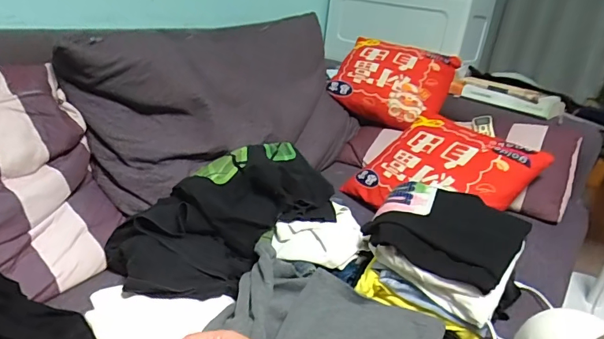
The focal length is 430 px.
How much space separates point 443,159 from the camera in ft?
3.350

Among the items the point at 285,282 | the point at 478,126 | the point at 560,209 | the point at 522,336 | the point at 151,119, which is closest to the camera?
the point at 522,336

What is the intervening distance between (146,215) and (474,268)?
0.549m

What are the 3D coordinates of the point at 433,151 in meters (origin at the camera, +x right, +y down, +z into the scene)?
(0.319, -0.044, 1.052)

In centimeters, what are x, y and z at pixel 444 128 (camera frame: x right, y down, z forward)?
(36.4, -10.5, 110.7)

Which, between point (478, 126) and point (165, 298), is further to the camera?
point (478, 126)

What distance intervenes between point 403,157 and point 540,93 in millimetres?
524

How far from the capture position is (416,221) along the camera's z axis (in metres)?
0.769

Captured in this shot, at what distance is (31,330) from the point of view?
55.4 centimetres

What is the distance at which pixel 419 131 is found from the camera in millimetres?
1133

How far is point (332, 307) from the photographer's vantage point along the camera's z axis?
744 mm

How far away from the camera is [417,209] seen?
80.8cm

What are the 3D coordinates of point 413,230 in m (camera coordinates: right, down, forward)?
(0.192, 0.105, 0.746)

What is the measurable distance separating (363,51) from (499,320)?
34.54 inches

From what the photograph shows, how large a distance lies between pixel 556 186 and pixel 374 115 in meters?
0.513

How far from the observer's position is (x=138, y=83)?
2.700 feet

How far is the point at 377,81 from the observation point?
50.38 inches

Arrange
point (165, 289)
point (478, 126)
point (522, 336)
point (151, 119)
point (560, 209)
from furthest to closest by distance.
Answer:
point (478, 126), point (560, 209), point (151, 119), point (165, 289), point (522, 336)

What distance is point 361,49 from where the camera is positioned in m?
1.357

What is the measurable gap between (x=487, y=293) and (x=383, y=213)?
0.742ft

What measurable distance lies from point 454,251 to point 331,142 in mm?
613

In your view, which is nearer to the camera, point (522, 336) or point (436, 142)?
point (522, 336)
